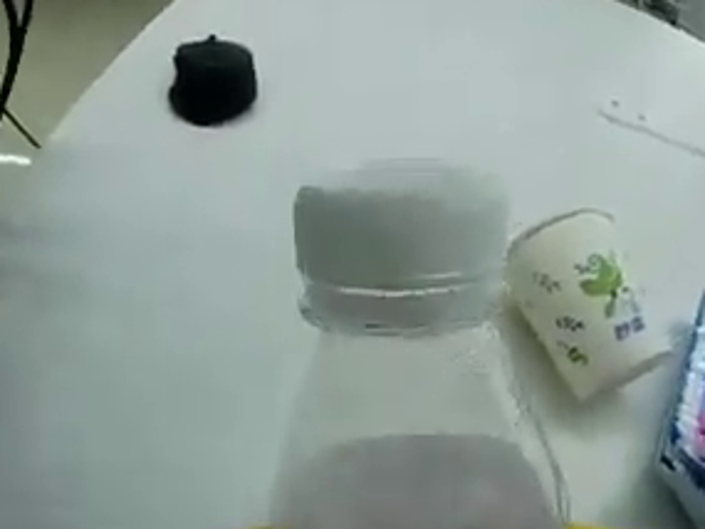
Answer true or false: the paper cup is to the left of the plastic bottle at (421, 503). False
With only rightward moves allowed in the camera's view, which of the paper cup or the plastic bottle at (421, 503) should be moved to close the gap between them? The plastic bottle
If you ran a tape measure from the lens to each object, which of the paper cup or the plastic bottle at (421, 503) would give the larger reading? The paper cup
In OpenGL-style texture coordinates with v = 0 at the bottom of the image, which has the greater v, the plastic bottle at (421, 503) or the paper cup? The paper cup
